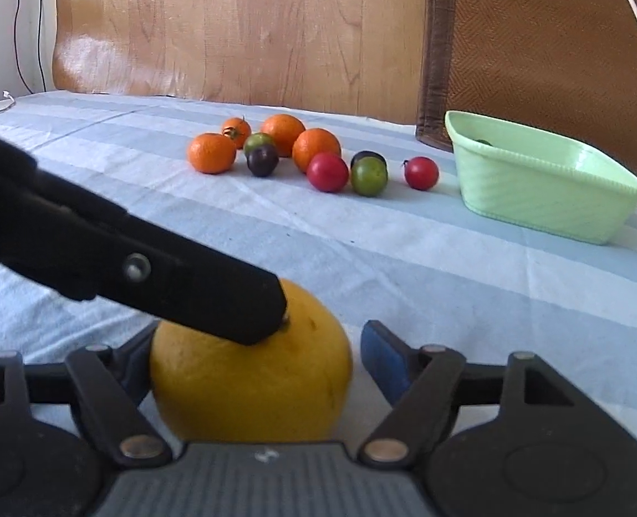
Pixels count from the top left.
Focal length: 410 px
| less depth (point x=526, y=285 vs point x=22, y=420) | point x=22, y=420 |
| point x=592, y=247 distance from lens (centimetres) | 26.2 |
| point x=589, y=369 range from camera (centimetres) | 16.0 |
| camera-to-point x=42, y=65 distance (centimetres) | 71.5 |
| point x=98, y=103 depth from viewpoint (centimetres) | 55.7 |
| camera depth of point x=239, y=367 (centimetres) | 8.9 |
